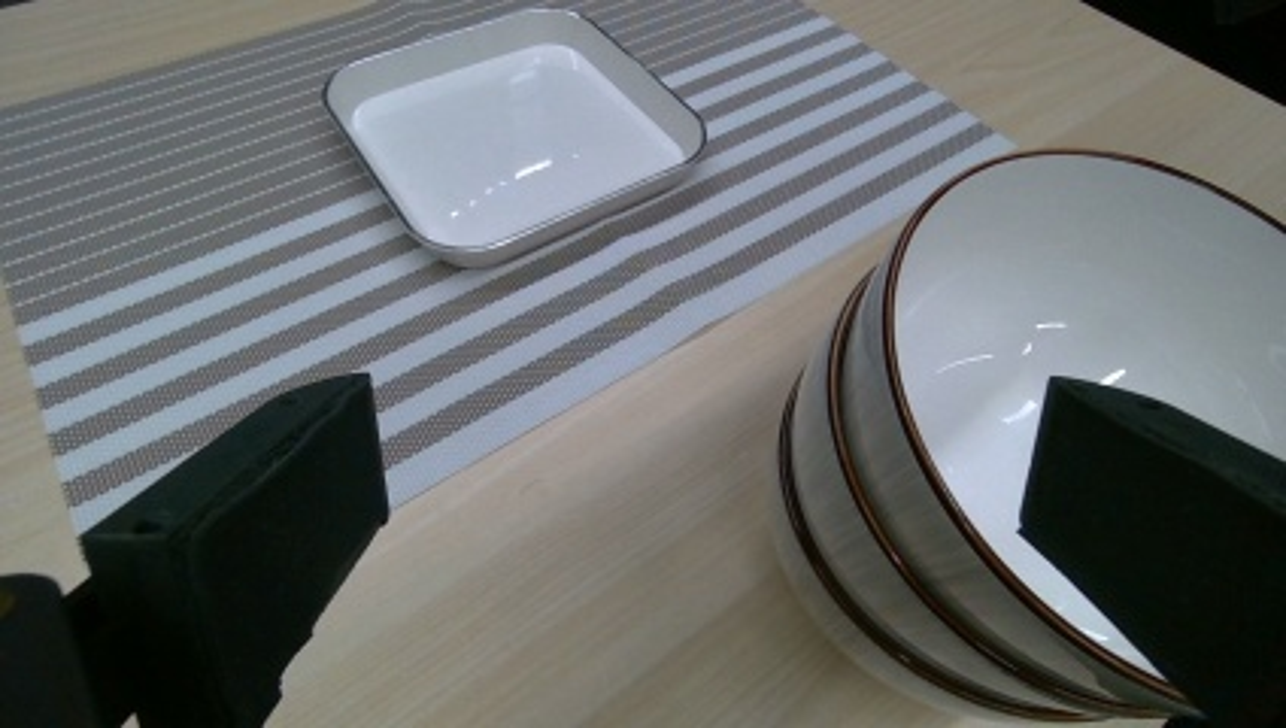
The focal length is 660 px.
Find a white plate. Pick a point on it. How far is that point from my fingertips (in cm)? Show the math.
Where the fingertips would meet: pixel (698, 407), depth ≈ 11.4 cm
White plate: pixel (517, 128), depth ≈ 33.7 cm
Forward = object depth − fingertip depth = 33.7 − 11.4 = 22.3 cm
Right of the fingertips ≈ -7.4 cm
Down from the fingertips ≈ -12.8 cm
Straight-line distance = √(forward² + right² + down²) = √(22.3² + (-7.4)² + (-12.8)²) = 26.8 cm
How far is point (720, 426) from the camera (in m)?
0.25
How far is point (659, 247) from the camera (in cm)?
30.0
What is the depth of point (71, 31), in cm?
36.4
